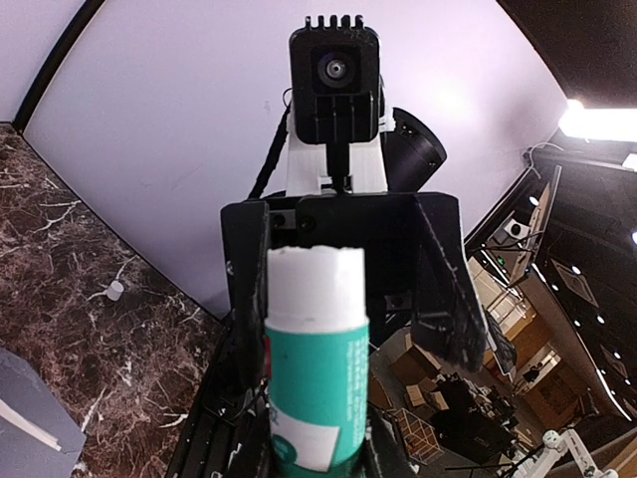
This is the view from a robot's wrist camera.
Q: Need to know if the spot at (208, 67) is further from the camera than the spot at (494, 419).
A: No
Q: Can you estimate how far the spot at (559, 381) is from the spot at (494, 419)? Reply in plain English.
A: Going straight from the spot at (494, 419) to the spot at (559, 381) covers 234 cm.
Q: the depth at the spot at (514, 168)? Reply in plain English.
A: The camera sees the spot at (514, 168) at a depth of 66 cm.
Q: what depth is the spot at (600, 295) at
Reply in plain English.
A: The spot at (600, 295) appears at a camera distance of 354 cm.
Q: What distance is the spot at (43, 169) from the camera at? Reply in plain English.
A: From where the picture was taken, the spot at (43, 169) is about 56 cm away.
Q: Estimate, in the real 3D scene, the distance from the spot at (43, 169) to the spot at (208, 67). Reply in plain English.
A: The estimated distance from the spot at (208, 67) to the spot at (43, 169) is 41 cm.
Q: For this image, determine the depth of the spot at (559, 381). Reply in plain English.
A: The spot at (559, 381) has a depth from the camera of 400 cm.
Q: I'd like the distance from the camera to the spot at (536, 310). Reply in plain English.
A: The spot at (536, 310) appears at a camera distance of 464 cm.
